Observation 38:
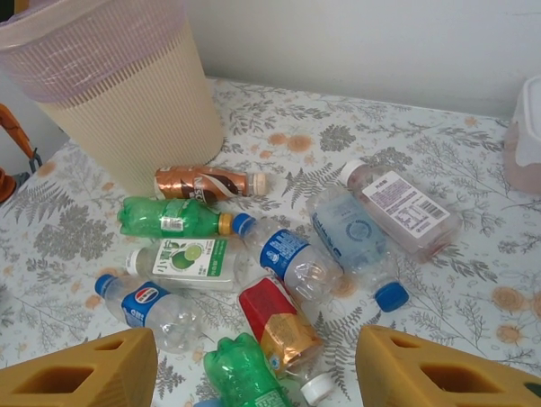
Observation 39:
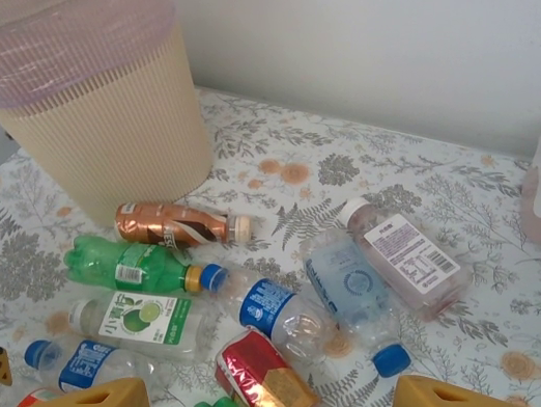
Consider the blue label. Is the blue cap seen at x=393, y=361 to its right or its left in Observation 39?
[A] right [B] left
[A] right
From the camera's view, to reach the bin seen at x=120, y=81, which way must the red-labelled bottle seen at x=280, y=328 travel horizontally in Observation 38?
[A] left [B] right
[A] left
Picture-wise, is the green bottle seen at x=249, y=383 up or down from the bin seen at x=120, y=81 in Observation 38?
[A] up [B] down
[B] down
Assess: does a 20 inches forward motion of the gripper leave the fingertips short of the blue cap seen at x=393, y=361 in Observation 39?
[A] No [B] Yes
[A] No
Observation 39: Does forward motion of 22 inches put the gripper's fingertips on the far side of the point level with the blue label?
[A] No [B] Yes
[B] Yes
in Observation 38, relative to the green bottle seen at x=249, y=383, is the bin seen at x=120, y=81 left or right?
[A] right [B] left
[B] left
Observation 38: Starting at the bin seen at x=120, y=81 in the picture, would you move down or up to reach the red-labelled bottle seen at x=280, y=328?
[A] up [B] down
[B] down
